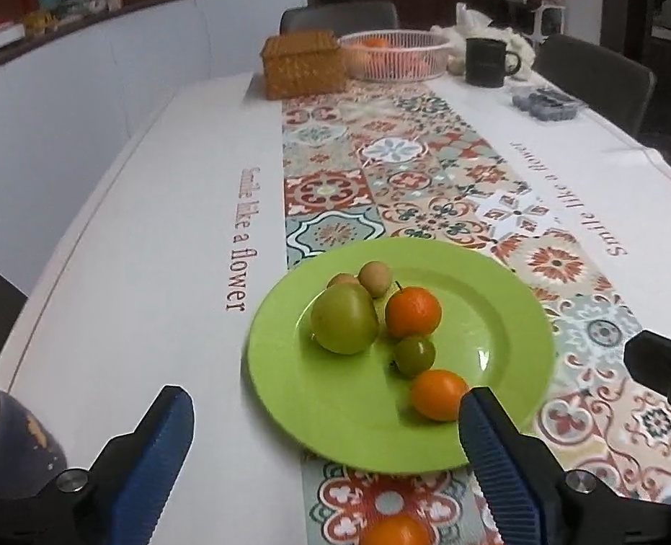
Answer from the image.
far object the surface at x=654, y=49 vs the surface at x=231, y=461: The surface at x=654, y=49.
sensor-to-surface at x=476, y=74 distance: 80.9 cm.
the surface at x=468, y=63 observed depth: 81.0 cm.
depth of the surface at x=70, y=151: 128.5 cm.
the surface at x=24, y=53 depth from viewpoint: 98.3 cm.
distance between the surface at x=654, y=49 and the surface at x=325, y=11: 156.5 cm.
